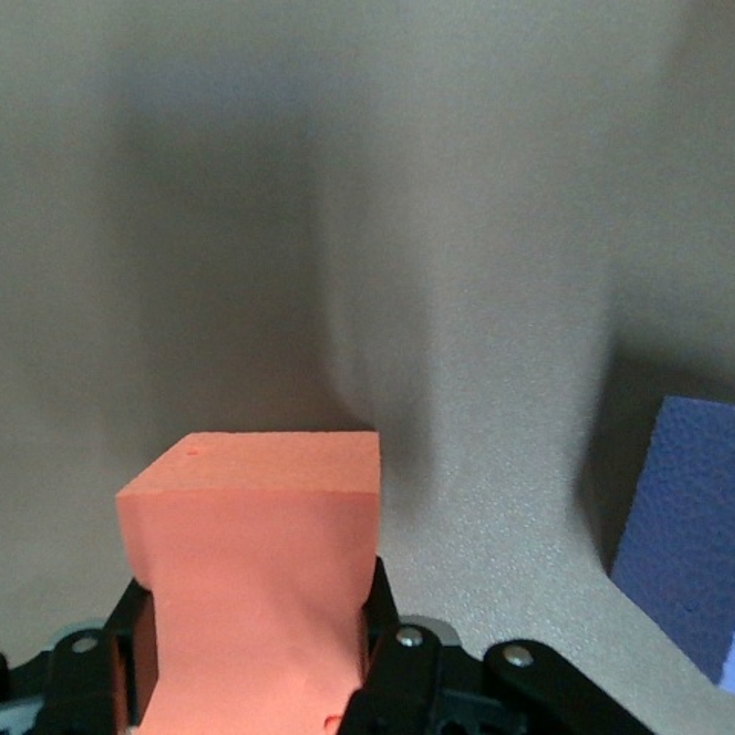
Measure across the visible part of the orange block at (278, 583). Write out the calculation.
Real span ≈ 5.2 cm
Edges: (140, 583), (369, 583)
Apparent span = 369 − 140 = 229 px
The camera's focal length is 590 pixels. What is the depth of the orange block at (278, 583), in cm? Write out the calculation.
Distance = focal length × real span ÷ apparent span = 590 × 5.2 ÷ 229 = 13.4 cm
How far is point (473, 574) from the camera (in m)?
0.185
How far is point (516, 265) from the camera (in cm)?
18.2
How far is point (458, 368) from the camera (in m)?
0.184
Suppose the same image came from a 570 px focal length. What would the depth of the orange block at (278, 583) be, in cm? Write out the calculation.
Distance = focal length × real span ÷ apparent span = 570 × 5.2 ÷ 229 = 12.9 cm
